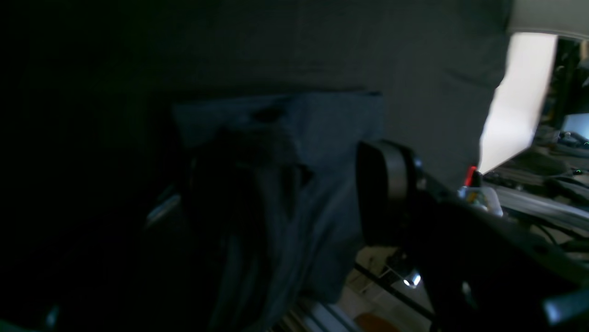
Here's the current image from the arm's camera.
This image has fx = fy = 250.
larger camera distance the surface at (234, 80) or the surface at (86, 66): the surface at (234, 80)
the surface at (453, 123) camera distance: 47.1 cm
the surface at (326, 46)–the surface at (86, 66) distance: 16.9 cm
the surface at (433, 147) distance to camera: 43.9 cm
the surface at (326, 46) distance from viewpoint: 21.7 cm
